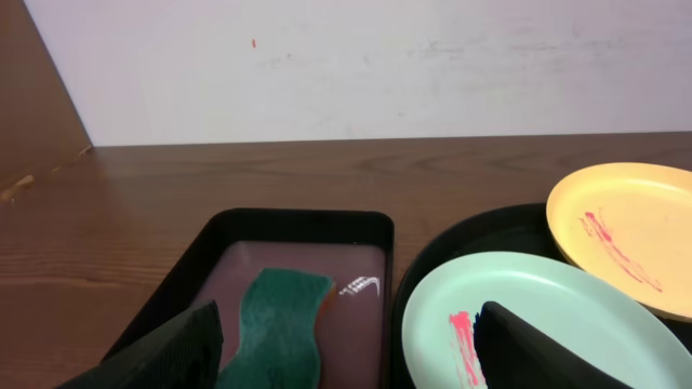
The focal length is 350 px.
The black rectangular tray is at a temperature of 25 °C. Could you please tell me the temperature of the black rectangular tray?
The black rectangular tray is at 25 °C.
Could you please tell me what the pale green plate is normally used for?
Serving food
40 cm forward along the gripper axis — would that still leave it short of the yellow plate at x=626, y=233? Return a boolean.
false
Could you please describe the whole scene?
A brown wooden surface stands against a white wall. On the left, a black rectangular tray holds a dark green item, and on the right a pale green plate and a yellow plate, both with red marks, rest on a dark round container. Two dark gripper fingers reach in from the bottom of the view.
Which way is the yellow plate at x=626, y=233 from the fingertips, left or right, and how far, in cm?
right: 26.4 cm
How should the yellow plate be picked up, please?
Gently, by its rim
